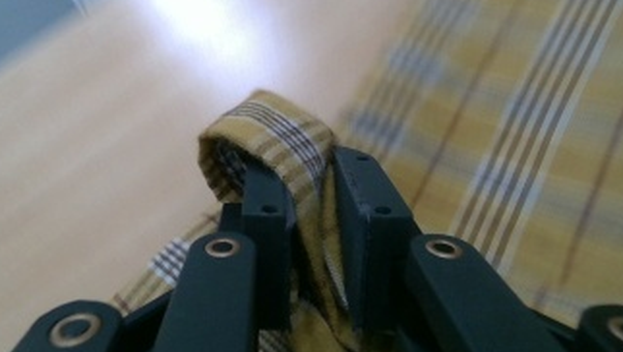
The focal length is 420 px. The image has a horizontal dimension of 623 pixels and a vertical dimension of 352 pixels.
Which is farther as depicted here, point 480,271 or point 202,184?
point 202,184

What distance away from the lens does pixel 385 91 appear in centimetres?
18.6

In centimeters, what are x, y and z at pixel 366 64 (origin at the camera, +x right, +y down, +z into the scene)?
(2.5, -5.2, 19.8)

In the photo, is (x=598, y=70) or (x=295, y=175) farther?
(x=598, y=70)

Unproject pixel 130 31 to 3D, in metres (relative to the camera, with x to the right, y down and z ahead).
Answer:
(-0.127, -0.101, 0.280)

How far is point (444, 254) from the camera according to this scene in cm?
7.2

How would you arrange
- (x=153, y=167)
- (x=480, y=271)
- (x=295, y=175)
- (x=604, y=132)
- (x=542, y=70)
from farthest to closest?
(x=153, y=167), (x=542, y=70), (x=604, y=132), (x=295, y=175), (x=480, y=271)

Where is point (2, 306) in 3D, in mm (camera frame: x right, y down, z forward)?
(-142, 60, 182)

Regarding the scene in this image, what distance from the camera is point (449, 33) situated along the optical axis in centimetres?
19.5

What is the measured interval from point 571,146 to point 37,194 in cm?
24.7

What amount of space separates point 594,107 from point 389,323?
12.6 centimetres

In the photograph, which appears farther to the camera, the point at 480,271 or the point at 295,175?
the point at 295,175

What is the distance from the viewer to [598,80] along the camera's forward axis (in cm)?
16.3

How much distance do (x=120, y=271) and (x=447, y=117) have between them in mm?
151

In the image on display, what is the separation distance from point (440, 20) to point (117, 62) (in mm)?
199

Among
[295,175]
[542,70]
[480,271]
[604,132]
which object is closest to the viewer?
[480,271]

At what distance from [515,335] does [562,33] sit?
0.542 feet

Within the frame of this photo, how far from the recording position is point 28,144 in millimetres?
242

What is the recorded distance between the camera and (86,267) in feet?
0.60

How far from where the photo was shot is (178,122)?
21.6 cm

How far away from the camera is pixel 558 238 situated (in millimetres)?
138

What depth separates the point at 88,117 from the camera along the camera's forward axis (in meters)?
0.24

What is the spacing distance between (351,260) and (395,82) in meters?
0.12
